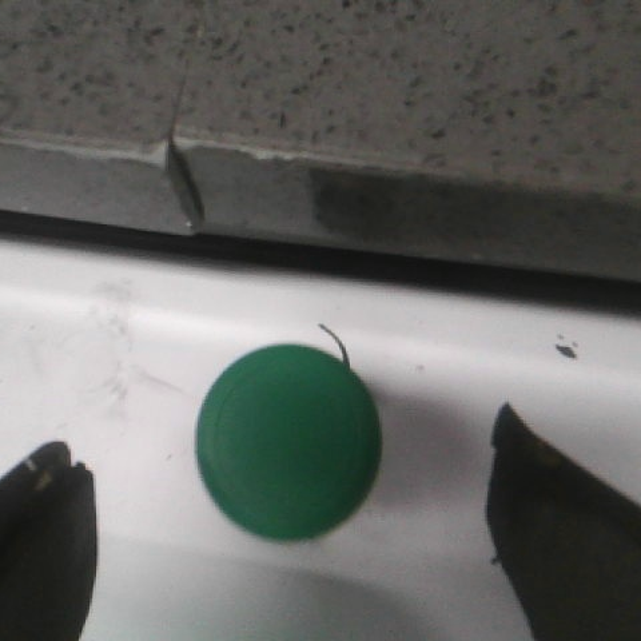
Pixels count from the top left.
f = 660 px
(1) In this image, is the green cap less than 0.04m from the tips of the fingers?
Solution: Yep
